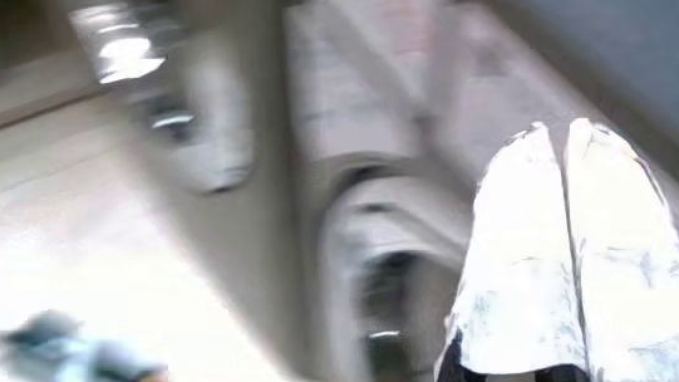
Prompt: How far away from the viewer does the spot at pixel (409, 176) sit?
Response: Estimated at 21.2 inches.

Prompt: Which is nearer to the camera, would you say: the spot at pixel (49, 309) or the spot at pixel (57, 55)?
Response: Closer: the spot at pixel (49, 309)

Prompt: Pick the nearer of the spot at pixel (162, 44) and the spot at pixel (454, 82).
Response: I'd say the spot at pixel (454, 82).

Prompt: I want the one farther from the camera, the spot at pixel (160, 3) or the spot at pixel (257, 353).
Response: My answer is the spot at pixel (257, 353).

